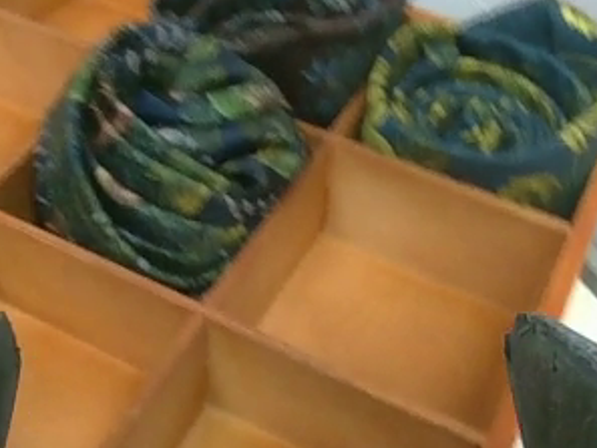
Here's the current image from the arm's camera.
Weighing the point at (537, 398) against the point at (501, 364) for camera distance, the nearer is the point at (537, 398).
Weighing the point at (573, 111) against the point at (13, 432) for camera distance, the nearer is the point at (13, 432).
The direct distance between the point at (501, 364) and the point at (545, 5) works out to 0.131 meters.
A string stretched from the point at (573, 111) to the point at (471, 404) would measure 0.112 meters.
From the lens, the point at (545, 5) is about 0.317 meters away.
The distance between the lens and the point at (471, 404) is 0.277 meters.
The direct distance between the point at (228, 318) and the point at (537, 398) works out to 0.118 meters.
